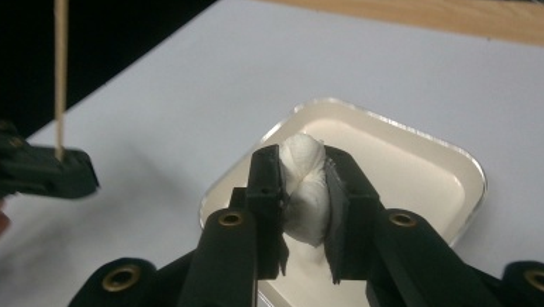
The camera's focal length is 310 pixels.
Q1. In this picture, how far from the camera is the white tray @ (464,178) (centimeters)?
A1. Looks like 19.3cm.

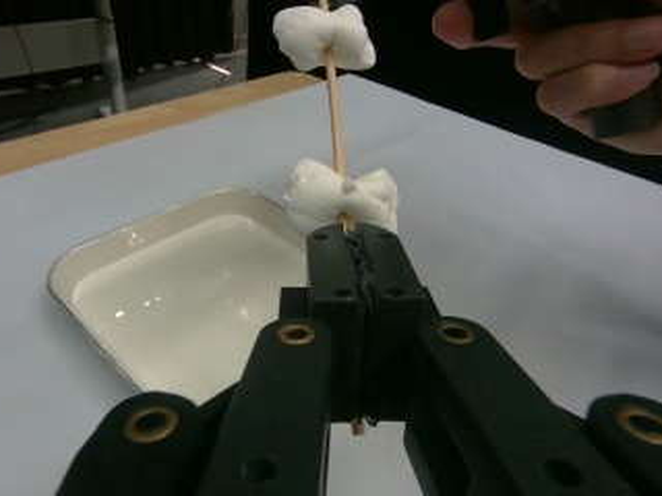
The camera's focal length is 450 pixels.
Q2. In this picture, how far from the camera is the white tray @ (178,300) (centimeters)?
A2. Looks like 25.5cm.

